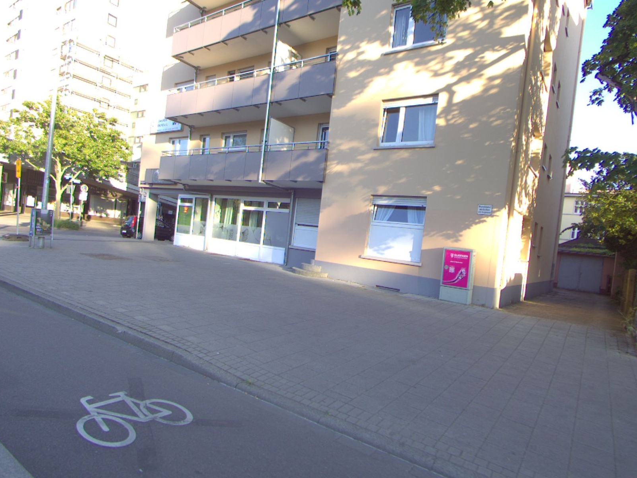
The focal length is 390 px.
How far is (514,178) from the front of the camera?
1016 cm

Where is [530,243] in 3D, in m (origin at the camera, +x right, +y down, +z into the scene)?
(7.25, 0.17, 13.35)

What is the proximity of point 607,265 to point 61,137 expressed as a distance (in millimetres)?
39213

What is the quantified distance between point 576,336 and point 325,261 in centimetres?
718

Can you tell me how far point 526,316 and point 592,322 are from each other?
1.83 meters

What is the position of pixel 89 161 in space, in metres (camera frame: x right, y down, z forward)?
(-18.22, -5.92, 31.69)

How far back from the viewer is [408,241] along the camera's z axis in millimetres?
11218

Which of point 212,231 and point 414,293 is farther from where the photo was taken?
point 212,231

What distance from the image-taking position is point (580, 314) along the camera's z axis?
426 inches

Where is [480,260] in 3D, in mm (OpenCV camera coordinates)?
(4100, 519, 9892)

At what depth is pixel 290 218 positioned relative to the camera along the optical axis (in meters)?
15.4

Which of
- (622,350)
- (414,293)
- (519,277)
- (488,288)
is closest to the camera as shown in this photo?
(622,350)

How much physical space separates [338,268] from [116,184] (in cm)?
3455

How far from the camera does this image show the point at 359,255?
12.0 metres

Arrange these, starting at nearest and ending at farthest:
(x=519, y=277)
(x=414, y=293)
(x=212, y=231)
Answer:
(x=414, y=293) → (x=519, y=277) → (x=212, y=231)

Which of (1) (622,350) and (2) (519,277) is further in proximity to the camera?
(2) (519,277)

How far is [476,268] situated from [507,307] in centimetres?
184

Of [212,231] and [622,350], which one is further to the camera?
[212,231]

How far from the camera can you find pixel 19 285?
713cm

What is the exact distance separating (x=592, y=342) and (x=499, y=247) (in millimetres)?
3150

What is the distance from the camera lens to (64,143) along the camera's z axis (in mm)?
29664

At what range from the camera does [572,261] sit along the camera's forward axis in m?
25.4

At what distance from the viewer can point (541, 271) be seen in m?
16.5
